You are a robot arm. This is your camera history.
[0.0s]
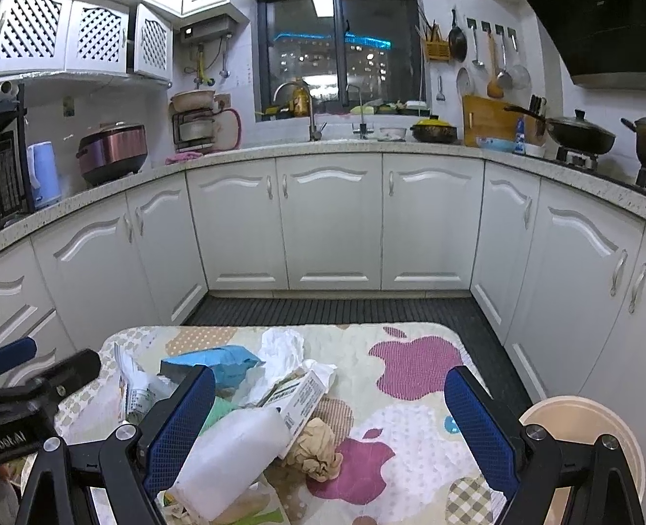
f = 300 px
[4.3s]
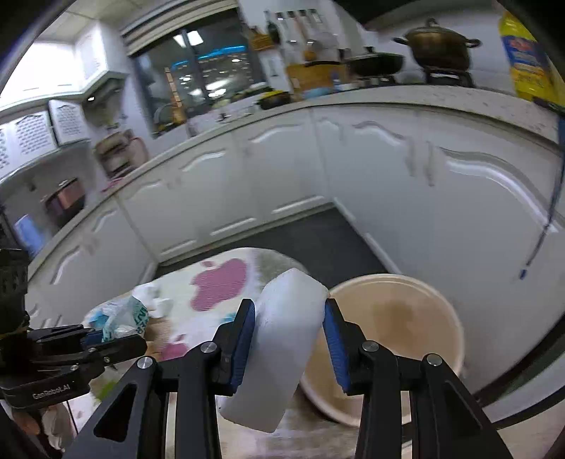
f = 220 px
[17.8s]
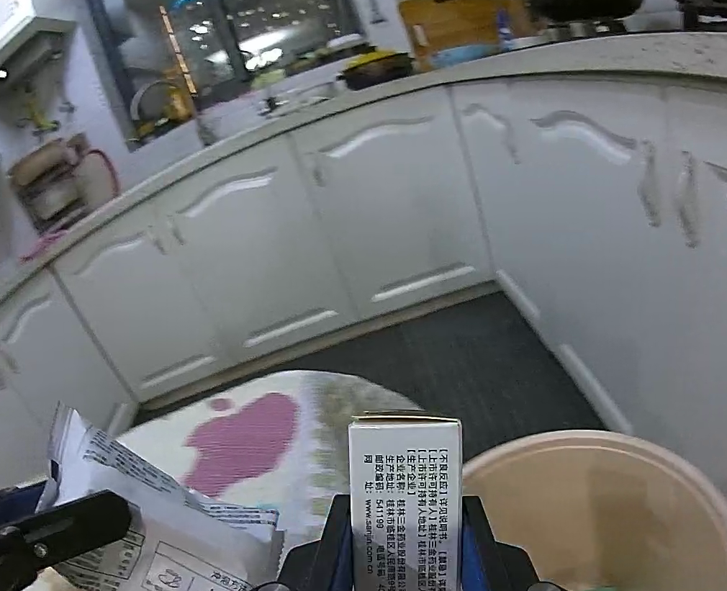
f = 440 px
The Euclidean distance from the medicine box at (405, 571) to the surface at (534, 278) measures 101.2 cm.
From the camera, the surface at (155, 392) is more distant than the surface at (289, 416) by 113.0 cm.
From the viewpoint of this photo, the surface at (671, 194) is 39.8 cm away.
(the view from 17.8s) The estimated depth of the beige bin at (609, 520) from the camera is 33.4 cm.
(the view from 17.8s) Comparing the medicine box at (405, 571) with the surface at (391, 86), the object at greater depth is the surface at (391, 86).
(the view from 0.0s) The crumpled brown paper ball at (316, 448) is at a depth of 21.6 cm.
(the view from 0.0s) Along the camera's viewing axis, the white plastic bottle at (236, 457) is 14.4 cm out.
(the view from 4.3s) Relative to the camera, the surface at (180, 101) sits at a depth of 139.0 cm.
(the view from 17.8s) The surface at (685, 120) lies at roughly 33.2 cm from the camera.
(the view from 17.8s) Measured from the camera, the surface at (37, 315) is 113.0 cm away.
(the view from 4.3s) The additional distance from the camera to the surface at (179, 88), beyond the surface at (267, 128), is 22.6 cm.
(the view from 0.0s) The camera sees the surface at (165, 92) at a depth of 141.4 cm.
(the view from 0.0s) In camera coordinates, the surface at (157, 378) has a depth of 23.8 cm.
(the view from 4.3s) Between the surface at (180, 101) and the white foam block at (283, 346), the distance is 206.0 cm.
